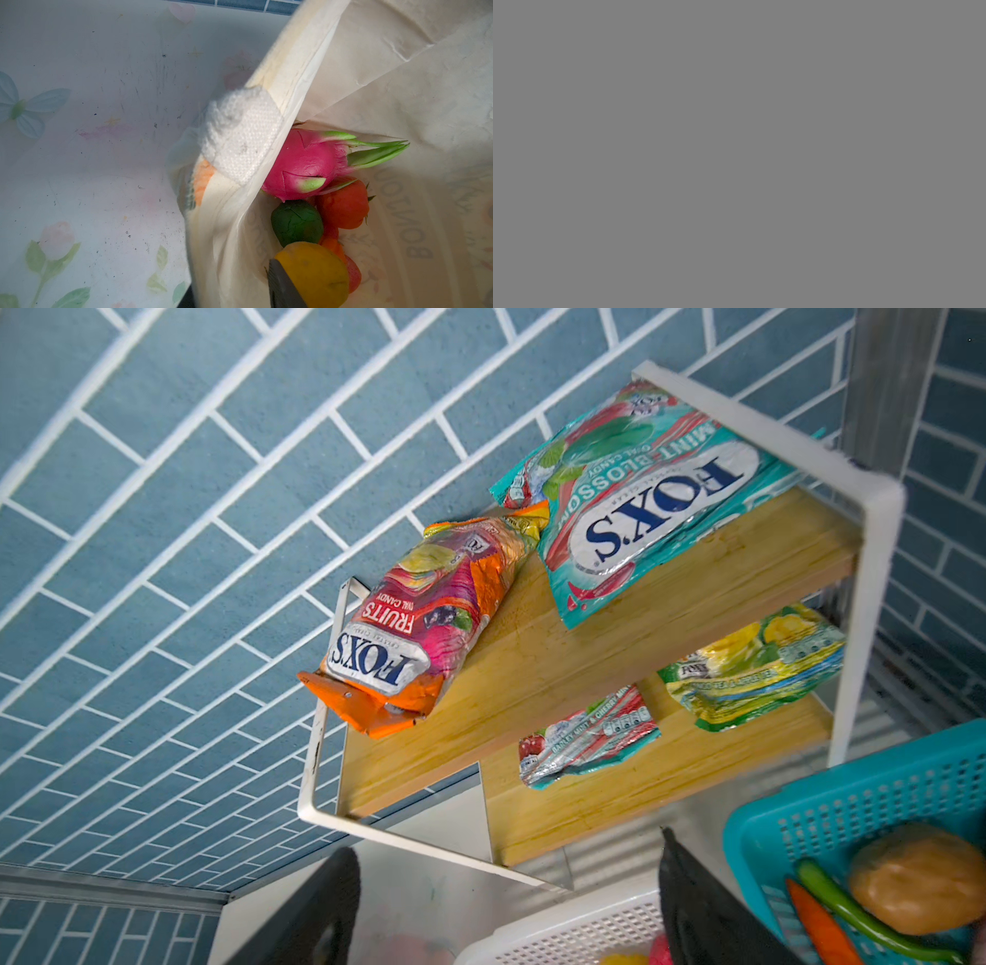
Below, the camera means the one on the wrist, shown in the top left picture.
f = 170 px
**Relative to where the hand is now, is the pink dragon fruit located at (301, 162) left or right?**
Right

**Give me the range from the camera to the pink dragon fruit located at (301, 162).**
0.175 m

